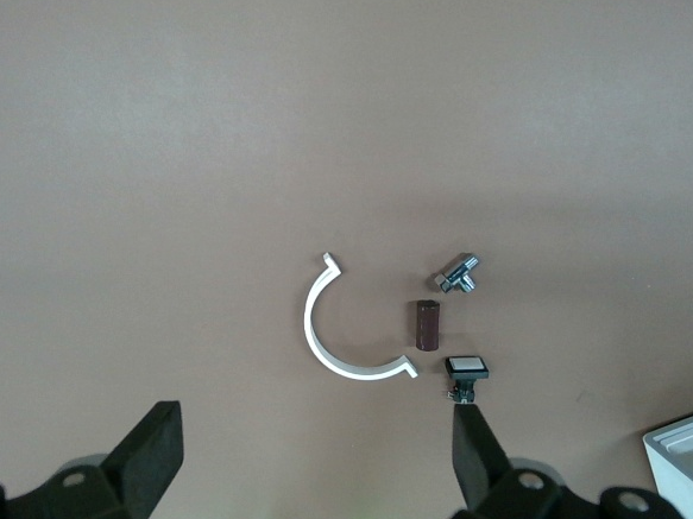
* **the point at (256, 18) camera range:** 52.2 centimeters
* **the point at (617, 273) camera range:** 60.8 centimeters
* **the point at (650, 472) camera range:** 67.9 centimeters
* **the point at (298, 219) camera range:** 57.6 centimeters
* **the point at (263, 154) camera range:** 55.7 centimeters
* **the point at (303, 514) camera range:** 67.3 centimeters
